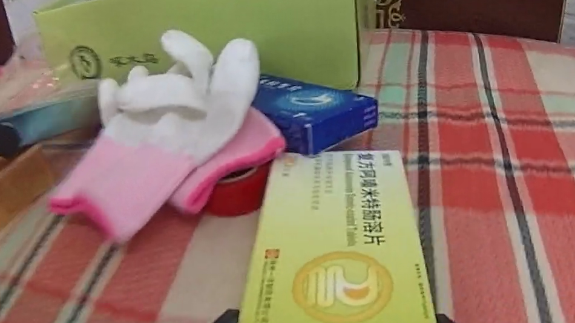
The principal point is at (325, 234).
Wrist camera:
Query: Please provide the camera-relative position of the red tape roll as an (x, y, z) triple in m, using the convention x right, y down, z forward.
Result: -0.048, -0.010, 0.220
